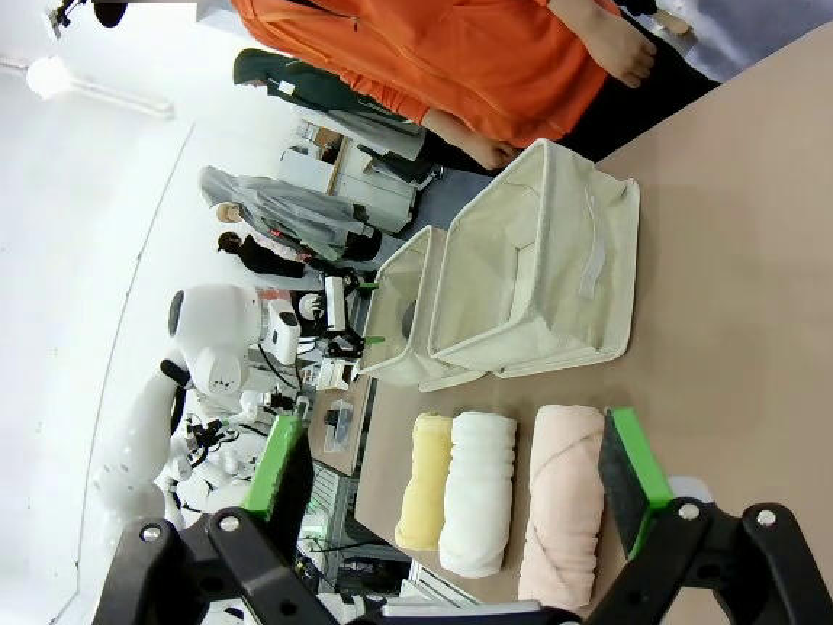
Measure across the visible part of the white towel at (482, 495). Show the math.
Physical size: about 8.1 cm
Endpoints: (446, 491), (511, 499)
Apparent size = sqrt((511 - 446)^2 + (499 - 491)^2) = 65 px
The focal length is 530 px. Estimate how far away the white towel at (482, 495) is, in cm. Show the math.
Distance from the camera = focal length * physical size / apparent size = 530 * 8.1 / 65 = 66.0 cm
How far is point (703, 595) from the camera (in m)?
0.350
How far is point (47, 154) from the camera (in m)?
4.410
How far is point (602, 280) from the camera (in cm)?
55.2
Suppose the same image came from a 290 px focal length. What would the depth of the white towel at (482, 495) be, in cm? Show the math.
Distance from the camera = focal length * physical size / apparent size = 290 * 8.1 / 65 = 36.1 cm
